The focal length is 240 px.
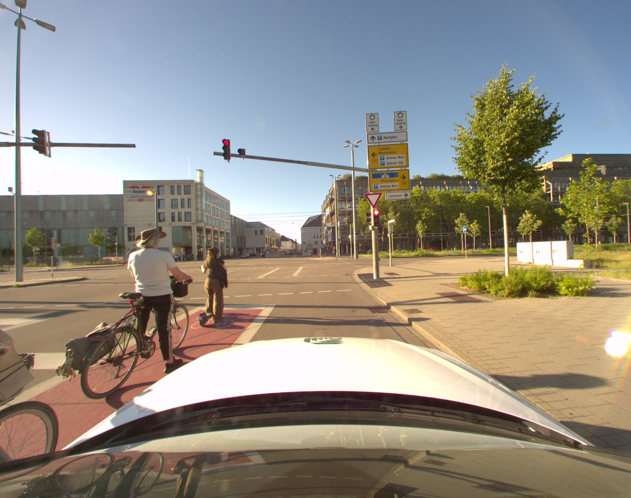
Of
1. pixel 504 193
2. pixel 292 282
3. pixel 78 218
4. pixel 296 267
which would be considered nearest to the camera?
pixel 504 193

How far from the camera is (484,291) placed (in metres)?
6.84

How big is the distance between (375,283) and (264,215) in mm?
27200

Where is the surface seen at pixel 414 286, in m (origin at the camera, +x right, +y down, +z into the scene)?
(3.42, 1.38, 8.55)

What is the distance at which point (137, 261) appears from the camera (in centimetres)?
284

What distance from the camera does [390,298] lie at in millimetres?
6835

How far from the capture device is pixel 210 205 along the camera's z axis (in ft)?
236

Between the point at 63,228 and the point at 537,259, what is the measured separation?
89998 mm

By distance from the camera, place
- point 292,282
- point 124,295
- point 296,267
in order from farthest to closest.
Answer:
1. point 296,267
2. point 292,282
3. point 124,295

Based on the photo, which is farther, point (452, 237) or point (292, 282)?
point (452, 237)

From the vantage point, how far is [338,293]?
26.4 feet

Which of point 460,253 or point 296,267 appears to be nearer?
point 296,267

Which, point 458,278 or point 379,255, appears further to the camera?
point 379,255

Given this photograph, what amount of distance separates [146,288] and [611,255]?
2574 centimetres

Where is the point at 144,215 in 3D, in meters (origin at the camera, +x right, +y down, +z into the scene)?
(-44.91, -8.16, 60.57)

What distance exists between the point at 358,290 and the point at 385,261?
1690 cm

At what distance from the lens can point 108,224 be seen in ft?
197

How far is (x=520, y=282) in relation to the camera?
6409mm

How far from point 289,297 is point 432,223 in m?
56.0

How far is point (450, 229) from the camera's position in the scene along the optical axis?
68243mm

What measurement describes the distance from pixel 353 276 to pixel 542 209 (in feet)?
236

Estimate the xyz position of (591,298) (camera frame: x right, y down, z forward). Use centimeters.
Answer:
(631, 116, 548)

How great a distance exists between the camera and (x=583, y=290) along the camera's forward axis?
6401 mm
